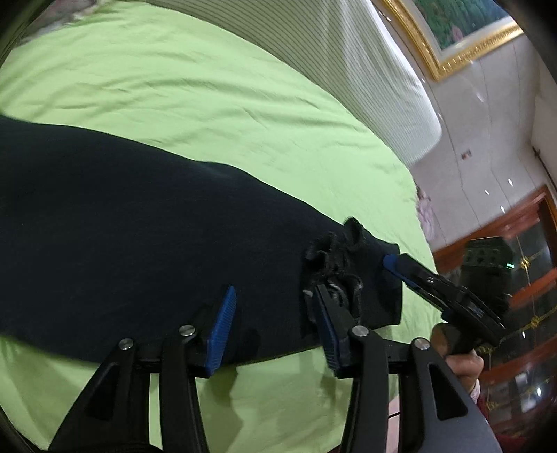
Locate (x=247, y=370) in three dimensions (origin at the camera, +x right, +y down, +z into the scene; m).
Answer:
(-0.023, 0.110, 0.146)

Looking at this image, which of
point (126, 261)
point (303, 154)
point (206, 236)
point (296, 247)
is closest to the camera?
point (126, 261)

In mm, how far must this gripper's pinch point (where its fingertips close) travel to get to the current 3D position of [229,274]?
43

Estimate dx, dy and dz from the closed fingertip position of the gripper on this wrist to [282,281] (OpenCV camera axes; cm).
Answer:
(0.6, 0.8, 5.5)

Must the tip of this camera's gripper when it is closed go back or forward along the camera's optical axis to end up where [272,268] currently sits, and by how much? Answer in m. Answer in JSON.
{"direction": "forward", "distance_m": 0.052}

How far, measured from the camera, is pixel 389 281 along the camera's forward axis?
0.867 ft

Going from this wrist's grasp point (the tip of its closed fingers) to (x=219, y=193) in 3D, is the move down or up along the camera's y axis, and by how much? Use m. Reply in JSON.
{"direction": "up", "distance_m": 0.066}

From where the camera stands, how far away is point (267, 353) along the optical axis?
0.508ft

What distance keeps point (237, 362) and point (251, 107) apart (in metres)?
0.331

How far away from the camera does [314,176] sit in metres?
0.338

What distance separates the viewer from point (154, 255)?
12.1 centimetres

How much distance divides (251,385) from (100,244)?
0.496 ft

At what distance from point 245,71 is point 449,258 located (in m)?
2.427

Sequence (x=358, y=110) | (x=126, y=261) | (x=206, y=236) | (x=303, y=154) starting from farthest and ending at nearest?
1. (x=358, y=110)
2. (x=303, y=154)
3. (x=206, y=236)
4. (x=126, y=261)

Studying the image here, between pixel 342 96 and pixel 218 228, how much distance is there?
60.2cm

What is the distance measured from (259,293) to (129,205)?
11.8 cm

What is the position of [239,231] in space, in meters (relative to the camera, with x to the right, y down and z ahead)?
(-0.030, -0.001, 0.171)

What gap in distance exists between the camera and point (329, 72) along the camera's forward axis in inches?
17.72

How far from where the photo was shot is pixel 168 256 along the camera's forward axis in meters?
0.128

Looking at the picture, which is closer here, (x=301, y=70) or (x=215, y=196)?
(x=215, y=196)

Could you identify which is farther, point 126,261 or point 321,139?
point 321,139

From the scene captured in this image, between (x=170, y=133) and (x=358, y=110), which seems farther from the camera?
(x=358, y=110)

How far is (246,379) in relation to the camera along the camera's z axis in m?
0.142

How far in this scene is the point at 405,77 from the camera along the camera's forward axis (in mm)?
510

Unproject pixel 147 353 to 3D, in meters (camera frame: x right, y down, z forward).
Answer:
(-0.049, 0.046, 0.061)

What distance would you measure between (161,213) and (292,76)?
0.454m

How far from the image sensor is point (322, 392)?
0.178 metres
